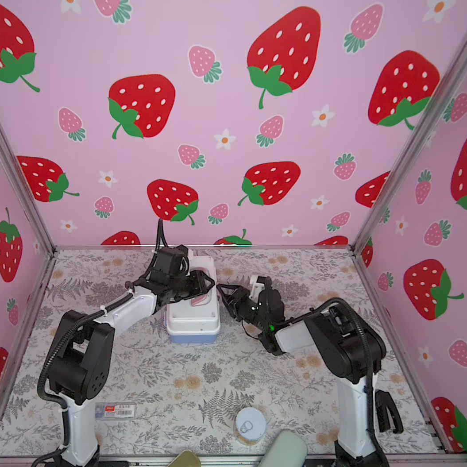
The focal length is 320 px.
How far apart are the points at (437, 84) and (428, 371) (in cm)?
77.9
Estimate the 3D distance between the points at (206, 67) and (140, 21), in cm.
18.1
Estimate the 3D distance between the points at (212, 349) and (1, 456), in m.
0.61
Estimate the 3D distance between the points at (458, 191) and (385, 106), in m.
0.30
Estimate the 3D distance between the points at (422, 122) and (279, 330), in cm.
71.4
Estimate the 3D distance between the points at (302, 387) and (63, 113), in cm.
101.0
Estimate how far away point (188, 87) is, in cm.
84.5
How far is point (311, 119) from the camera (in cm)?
91.1
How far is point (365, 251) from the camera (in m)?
1.25
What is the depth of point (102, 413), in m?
0.84
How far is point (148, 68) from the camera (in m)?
0.83
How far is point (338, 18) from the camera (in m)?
0.74
